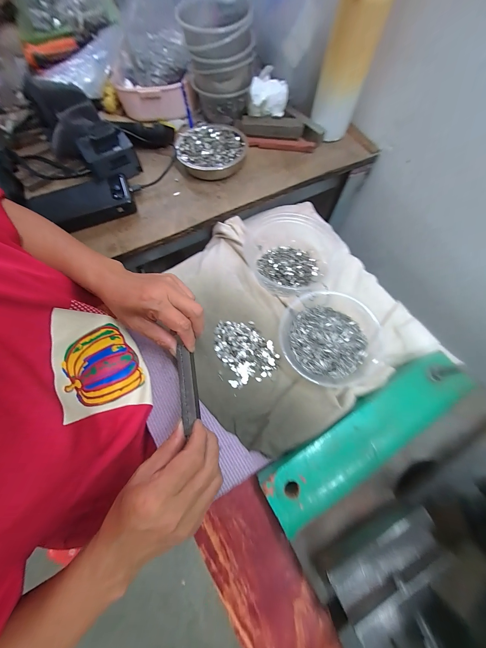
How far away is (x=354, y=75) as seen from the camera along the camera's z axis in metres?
0.41

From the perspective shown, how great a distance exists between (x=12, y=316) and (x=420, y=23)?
56.3 cm

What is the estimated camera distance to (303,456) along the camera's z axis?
0.771ft

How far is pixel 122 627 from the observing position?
731mm

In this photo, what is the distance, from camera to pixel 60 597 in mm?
181

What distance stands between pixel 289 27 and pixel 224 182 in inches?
9.49

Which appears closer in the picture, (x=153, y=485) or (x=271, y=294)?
(x=153, y=485)

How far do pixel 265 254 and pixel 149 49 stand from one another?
1.450ft

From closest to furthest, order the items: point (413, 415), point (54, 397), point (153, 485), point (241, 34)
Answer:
point (153, 485) < point (54, 397) < point (413, 415) < point (241, 34)

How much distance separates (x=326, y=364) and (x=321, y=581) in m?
0.19

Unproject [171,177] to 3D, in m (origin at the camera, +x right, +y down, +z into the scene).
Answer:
(-0.127, -0.261, 0.409)

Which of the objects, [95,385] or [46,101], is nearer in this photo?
[95,385]

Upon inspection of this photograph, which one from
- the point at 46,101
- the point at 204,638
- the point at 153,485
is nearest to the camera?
the point at 153,485

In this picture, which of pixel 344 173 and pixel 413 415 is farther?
pixel 344 173

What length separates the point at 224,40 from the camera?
31.9cm

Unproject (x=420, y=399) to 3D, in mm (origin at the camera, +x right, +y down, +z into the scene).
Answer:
(191, 82, 248)

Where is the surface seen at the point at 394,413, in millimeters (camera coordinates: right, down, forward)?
(161, 95, 244)

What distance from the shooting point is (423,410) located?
243 mm

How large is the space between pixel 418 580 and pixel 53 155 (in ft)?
2.31

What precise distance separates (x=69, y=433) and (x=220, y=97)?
1.780 feet

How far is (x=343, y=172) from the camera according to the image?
42.2 centimetres

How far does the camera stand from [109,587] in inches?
7.42

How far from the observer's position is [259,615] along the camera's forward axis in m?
0.23
